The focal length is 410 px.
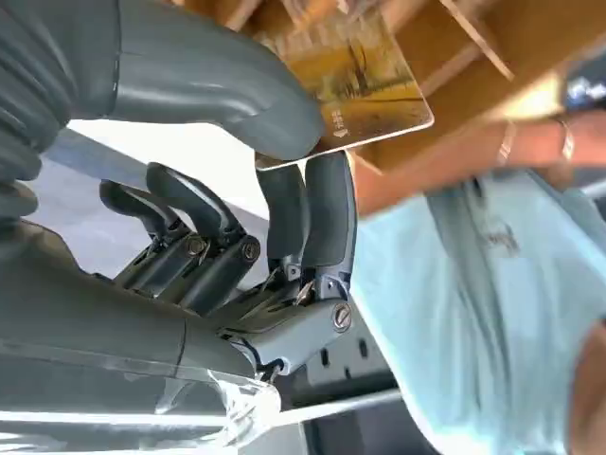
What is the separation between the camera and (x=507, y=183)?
0.525 meters

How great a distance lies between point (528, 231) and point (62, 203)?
1.845 m

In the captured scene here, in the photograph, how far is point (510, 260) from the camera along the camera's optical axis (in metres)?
0.486

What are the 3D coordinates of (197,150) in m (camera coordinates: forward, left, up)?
(0.443, 0.113, 0.083)

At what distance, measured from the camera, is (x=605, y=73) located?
1.460 feet

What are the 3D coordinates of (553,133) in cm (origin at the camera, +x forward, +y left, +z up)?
(49.9, -31.1, 11.7)

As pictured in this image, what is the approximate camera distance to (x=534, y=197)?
1.671 feet

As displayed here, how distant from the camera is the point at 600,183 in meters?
2.858

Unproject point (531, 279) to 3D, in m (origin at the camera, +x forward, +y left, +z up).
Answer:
(0.476, -0.271, -0.061)

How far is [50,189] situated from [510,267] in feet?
5.767

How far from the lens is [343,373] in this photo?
985 millimetres

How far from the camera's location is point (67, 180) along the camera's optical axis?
1.649 m

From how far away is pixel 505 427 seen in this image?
17.14 inches

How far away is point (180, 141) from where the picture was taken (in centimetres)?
42.3
